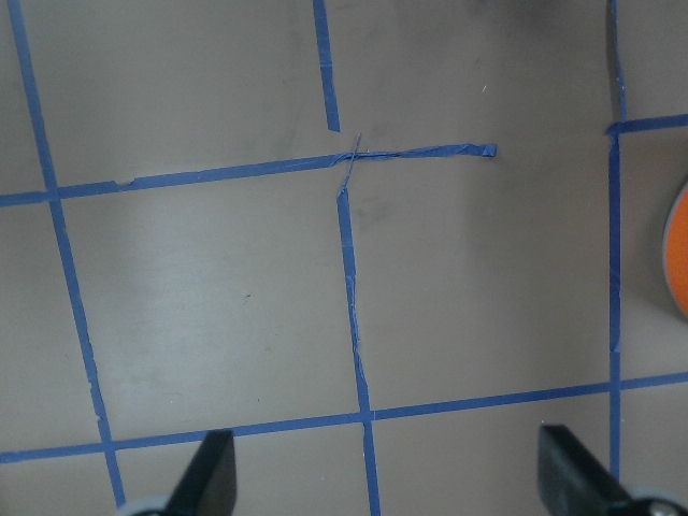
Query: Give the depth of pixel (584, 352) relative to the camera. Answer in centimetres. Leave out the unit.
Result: 46.8
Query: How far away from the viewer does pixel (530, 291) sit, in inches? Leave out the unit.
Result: 17.9
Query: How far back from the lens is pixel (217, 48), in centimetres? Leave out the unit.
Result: 40.7
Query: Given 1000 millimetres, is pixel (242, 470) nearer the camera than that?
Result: yes
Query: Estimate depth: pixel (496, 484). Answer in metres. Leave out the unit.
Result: 0.494
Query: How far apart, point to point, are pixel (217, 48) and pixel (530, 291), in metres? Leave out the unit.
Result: 0.343
